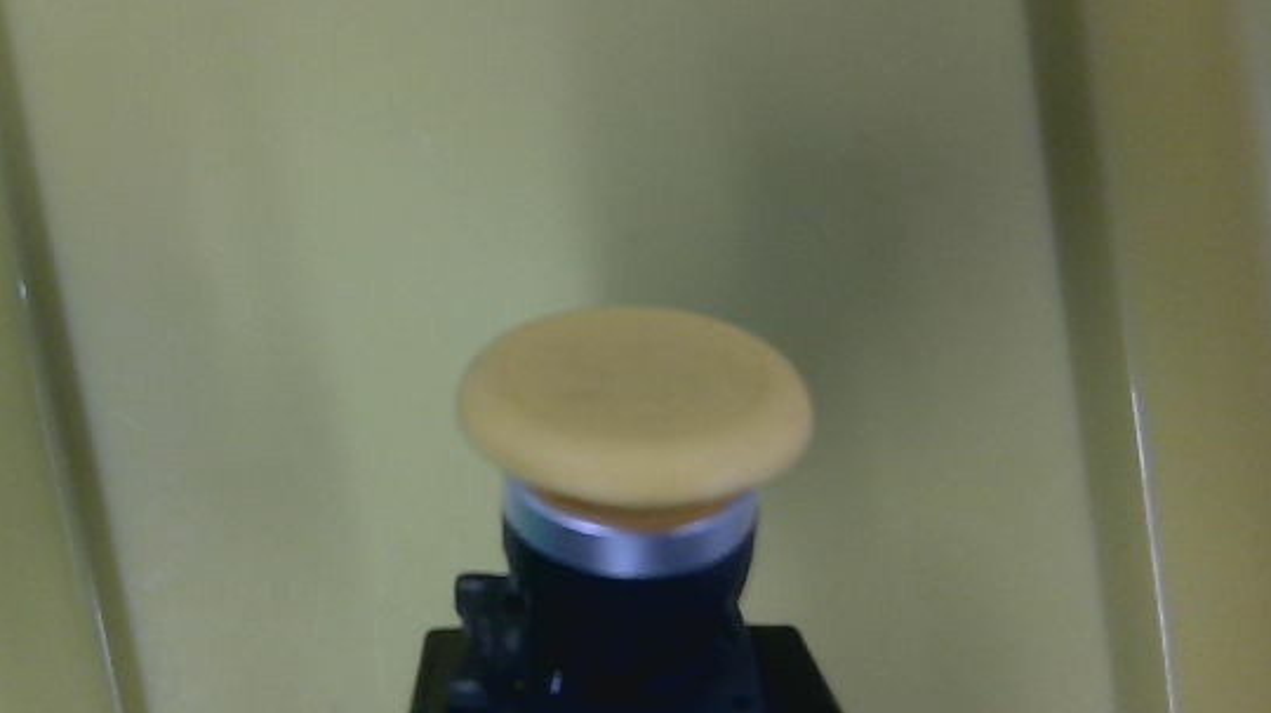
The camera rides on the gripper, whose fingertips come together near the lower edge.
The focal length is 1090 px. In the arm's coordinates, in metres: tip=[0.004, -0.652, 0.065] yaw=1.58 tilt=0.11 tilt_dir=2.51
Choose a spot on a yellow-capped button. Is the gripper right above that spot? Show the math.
Yellow-capped button: at (636, 405)
Going straight down, the gripper lands at: (612, 700)
Error right in the image ≈ 0.000 m
Error up in the image ≈ 0.046 m
Image right, in the arm's axes = (cos(yaw), sin(yaw)) = (cos(1.58), sin(1.58)) = (-0.009, 1.000)
Image up, in the arm's axes = (-sin(yaw), cos(yaw)) = (-1.000, -0.009)
Move = error right * image right + error up * image up = 0.000 * (-0.009, 1.000) + 0.046 * (-1.000, -0.009) = (-0.046, 0.000) m
Target = tip + move = (0.004, -0.652) + (-0.046, 0.000) = (-0.042, -0.652) m
Length of the move = sqrt((-0.046)^2 + 0.000^2) = 0.046 m
Lined up (within 0.02 m)? 0.046 >= 0.02, so no
